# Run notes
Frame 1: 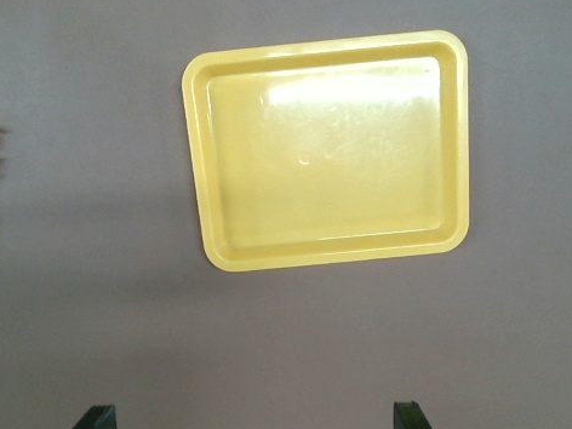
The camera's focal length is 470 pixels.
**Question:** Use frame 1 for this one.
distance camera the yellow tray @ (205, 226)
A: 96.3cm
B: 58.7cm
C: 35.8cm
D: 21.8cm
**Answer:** B

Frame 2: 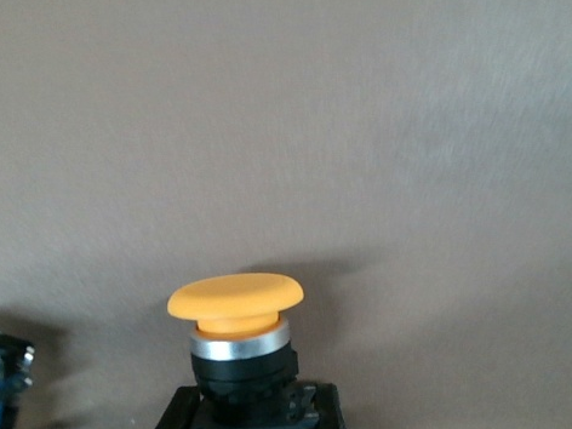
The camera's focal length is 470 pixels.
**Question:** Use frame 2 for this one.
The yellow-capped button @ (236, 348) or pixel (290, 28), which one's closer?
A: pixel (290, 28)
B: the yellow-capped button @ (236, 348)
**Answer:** B

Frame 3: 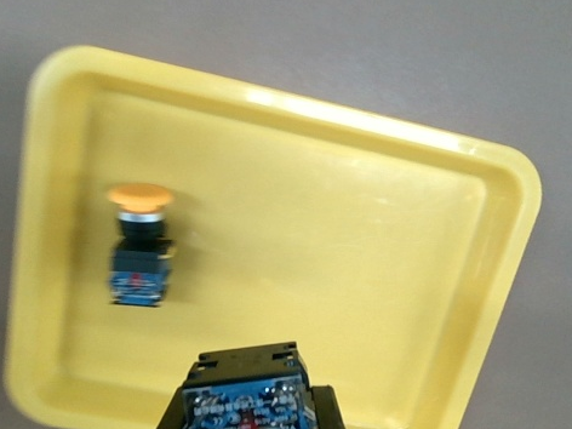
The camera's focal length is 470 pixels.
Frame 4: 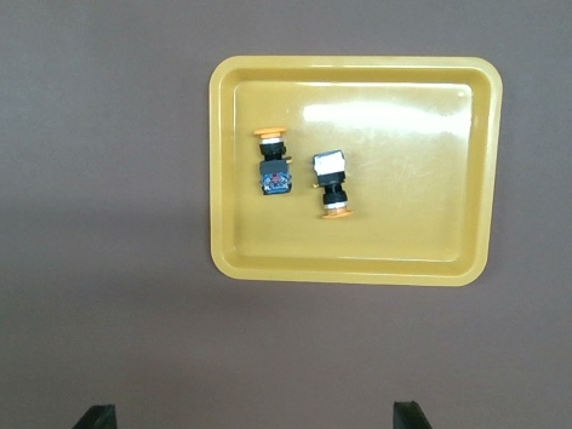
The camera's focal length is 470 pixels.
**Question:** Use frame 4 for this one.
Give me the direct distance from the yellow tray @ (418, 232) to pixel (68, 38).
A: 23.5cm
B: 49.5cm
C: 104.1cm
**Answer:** B

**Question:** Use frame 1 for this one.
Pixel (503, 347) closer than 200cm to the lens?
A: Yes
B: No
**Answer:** A

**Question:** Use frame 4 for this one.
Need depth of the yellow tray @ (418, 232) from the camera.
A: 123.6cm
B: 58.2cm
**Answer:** B

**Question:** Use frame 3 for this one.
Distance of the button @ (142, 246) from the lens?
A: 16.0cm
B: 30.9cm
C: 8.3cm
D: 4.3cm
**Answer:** B

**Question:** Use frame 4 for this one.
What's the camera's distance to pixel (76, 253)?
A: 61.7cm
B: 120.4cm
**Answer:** A

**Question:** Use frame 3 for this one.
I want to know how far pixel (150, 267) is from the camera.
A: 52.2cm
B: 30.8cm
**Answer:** B

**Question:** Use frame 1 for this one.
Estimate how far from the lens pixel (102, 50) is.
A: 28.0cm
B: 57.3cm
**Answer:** B

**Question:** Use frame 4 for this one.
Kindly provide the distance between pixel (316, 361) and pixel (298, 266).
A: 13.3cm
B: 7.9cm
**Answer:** A

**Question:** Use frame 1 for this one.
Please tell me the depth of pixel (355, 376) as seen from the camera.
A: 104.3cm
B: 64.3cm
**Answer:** B

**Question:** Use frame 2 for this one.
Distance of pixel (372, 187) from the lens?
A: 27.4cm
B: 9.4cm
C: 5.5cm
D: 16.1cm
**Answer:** D

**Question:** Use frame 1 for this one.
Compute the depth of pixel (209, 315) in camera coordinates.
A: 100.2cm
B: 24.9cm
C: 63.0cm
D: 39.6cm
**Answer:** C

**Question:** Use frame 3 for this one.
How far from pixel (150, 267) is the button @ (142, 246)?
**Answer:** 1.5cm.

